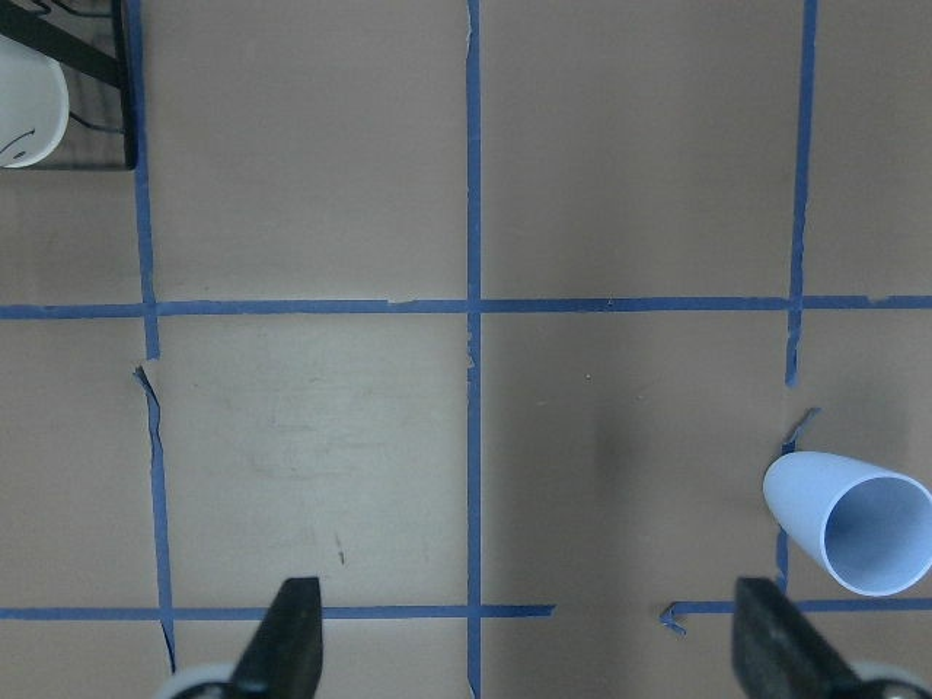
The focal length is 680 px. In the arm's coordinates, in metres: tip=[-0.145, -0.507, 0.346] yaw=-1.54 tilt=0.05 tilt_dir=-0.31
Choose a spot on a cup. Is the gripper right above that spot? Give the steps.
Cup: pixel (859, 516)
Spot straight below the gripper: (481, 399)
Gap right in the image ≈ 0.269 m
Gap up in the image ≈ -0.084 m
Image right, in the arm's axes = (cos(yaw), sin(yaw)) = (cos(-1.54), sin(-1.54)) = (0.031, -1.000)
Image up, in the arm's axes = (-sin(yaw), cos(yaw)) = (1.000, 0.031)
Move = gap right * image right + gap up * image up = 0.269 * (0.031, -1.000) + (-0.084) * (1.000, 0.031) = (-0.076, -0.272) m
New position = tip + move = (-0.145, -0.507) + (-0.076, -0.272) = (-0.221, -0.779) m
Distance to move = sqrt((-0.076)^2 + (-0.272)^2) = 0.282 m
Lined up (within 0.02 m)? 0.282 >= 0.02, so no
